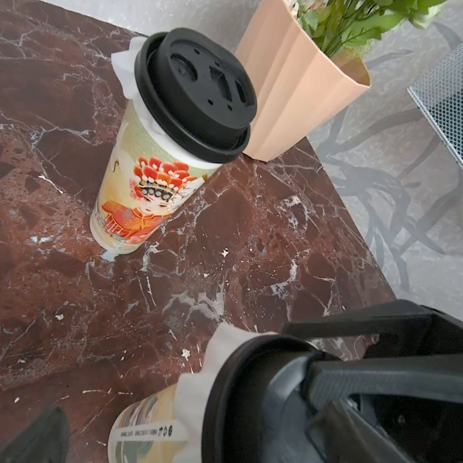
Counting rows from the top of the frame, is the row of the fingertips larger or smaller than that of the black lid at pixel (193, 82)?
Larger.
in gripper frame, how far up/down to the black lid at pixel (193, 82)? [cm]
Up by 9.3 cm.
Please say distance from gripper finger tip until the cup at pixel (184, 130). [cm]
14.1 cm.
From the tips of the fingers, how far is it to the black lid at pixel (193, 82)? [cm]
16.7 cm.
